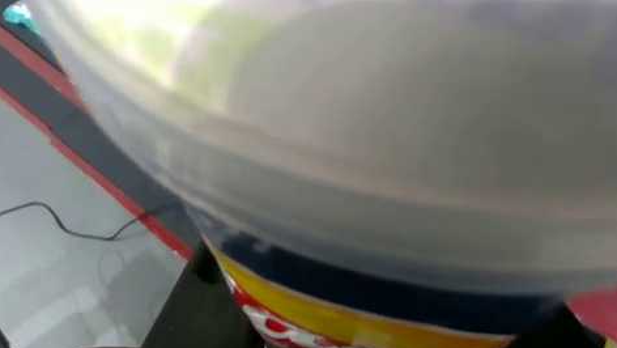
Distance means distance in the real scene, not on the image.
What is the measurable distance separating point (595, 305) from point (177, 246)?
1.093 meters

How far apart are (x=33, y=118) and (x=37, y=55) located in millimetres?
560

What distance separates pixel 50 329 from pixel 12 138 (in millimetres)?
661

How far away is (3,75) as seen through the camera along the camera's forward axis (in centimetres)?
142.7

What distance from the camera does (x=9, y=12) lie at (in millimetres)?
985

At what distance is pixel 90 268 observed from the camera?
125.7 centimetres

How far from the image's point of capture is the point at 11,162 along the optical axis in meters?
1.400

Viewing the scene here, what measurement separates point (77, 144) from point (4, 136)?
0.338 metres

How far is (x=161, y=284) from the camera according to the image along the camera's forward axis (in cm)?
121.6

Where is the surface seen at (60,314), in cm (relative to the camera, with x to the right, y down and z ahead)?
(-69.0, 39.3, 120.3)

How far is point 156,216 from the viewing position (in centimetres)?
120.8

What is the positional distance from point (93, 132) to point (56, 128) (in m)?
0.190

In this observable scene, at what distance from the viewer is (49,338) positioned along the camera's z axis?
117.5 centimetres

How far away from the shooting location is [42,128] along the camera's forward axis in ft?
4.613

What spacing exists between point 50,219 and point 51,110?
34.0 centimetres

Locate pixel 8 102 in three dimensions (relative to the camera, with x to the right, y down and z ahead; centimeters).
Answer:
(-103.0, -24.5, 147.9)

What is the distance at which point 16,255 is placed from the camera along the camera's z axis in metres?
1.280

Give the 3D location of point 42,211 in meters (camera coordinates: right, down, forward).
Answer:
(-0.823, 0.116, 1.335)
